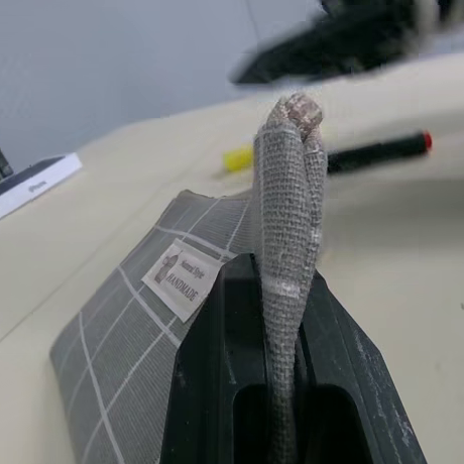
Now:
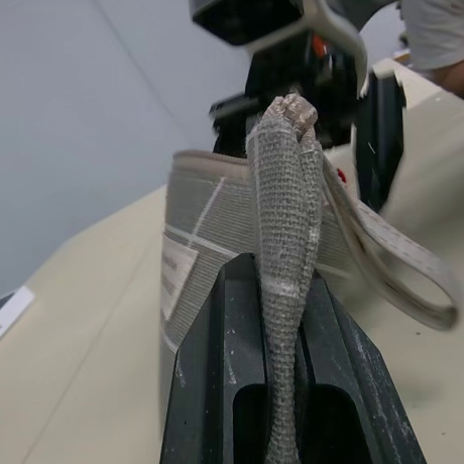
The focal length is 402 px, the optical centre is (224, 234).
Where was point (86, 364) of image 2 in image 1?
[118, 242]
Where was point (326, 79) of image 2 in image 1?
moved
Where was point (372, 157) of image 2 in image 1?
moved
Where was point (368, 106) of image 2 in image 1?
moved
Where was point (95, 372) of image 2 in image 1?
[125, 252]
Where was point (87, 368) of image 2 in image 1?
[118, 246]
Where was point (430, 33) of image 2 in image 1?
out of view
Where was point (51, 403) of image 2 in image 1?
[79, 265]
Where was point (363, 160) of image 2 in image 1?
moved
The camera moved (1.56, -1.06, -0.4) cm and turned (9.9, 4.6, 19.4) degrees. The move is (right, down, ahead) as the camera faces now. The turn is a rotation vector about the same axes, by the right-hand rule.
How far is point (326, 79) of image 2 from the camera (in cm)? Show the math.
In image 1: it moved, so can't triangulate
Estimated depth ≈ 18.2 cm
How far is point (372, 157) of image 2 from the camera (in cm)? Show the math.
In image 1: it moved, so can't triangulate
Estimated depth ≈ 17.7 cm
